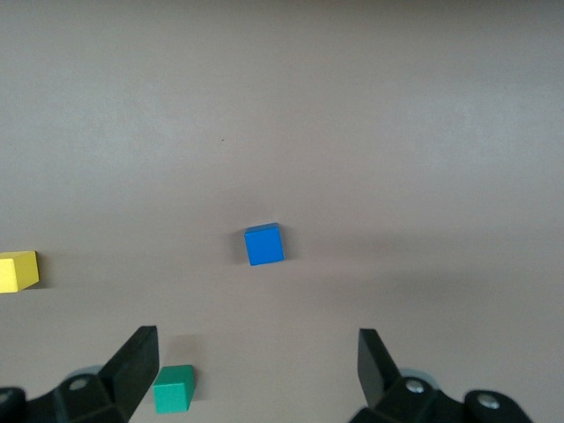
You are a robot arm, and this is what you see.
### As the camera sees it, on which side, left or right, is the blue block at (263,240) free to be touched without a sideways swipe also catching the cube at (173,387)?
right

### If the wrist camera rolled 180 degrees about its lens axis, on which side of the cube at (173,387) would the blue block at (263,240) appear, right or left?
left

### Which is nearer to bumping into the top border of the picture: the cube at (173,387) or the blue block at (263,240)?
the blue block

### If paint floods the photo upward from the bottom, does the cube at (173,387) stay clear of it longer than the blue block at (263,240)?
no

